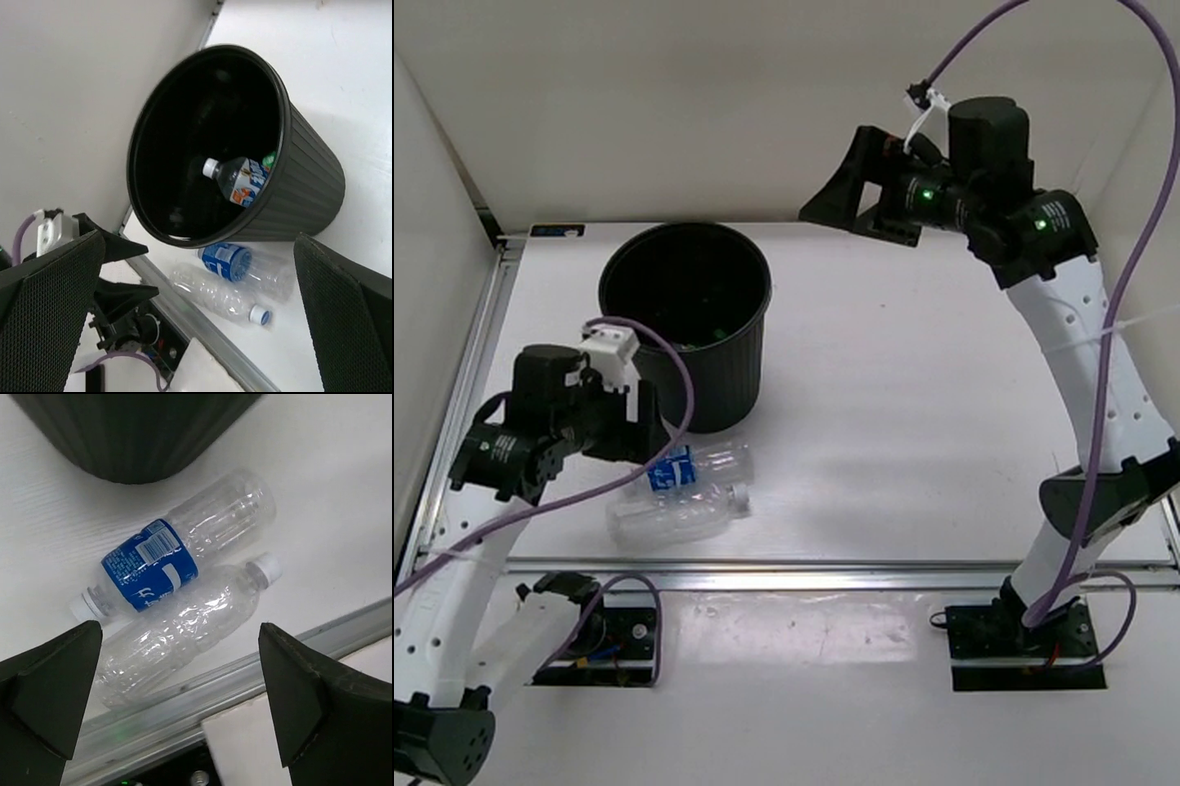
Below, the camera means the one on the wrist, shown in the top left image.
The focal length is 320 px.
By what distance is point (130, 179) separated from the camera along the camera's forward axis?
43.9 cm

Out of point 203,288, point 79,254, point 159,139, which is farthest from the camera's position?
point 203,288

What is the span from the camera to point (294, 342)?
0.51 meters

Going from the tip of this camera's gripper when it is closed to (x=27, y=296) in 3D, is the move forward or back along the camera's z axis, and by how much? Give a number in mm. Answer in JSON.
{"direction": "back", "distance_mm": 60}

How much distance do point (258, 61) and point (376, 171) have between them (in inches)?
10.96

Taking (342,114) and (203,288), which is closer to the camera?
(342,114)

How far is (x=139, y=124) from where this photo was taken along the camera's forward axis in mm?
447

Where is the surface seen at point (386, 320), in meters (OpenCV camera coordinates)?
(0.044, 0.029, 0.071)

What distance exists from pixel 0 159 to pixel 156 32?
18.01 inches

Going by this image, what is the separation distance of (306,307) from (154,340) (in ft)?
2.08

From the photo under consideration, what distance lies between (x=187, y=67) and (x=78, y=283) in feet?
1.14

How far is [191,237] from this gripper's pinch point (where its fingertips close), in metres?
0.23

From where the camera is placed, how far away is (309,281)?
0.13 metres

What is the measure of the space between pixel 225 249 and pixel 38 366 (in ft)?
1.61

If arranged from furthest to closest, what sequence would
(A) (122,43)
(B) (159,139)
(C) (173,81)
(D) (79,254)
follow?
(A) (122,43) > (B) (159,139) > (C) (173,81) > (D) (79,254)

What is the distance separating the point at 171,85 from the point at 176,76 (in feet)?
0.04

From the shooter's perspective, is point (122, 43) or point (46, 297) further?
point (122, 43)

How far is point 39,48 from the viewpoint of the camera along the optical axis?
2.111 feet

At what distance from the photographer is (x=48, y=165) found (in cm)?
74.9

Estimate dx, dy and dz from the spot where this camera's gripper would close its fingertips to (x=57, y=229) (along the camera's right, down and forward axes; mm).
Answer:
(-155, 19, 214)

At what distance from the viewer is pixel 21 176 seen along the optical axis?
2.355 feet

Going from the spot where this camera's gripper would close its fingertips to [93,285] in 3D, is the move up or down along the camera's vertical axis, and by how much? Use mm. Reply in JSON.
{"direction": "down", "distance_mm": 20}

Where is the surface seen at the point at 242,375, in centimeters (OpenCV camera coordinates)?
(8.3, 32.4, 56.3)

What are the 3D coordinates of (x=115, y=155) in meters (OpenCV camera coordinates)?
(-0.209, -0.105, 0.848)

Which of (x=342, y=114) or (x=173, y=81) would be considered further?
(x=342, y=114)

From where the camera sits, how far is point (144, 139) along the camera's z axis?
45.4 cm

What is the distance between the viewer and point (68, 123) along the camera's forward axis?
0.74 m
